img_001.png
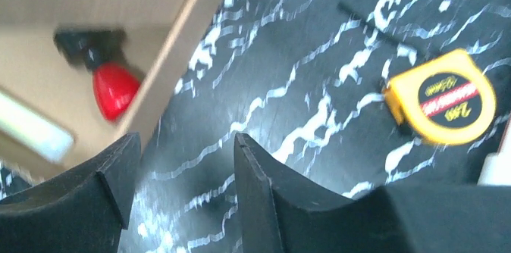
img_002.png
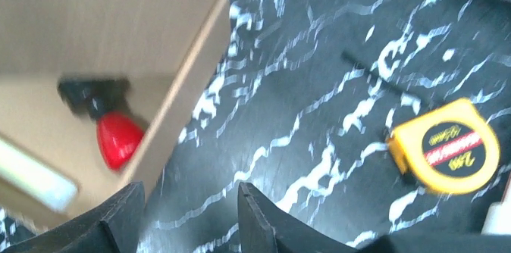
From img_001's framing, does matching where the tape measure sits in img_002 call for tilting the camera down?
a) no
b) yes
a
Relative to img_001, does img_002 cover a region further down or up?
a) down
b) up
b
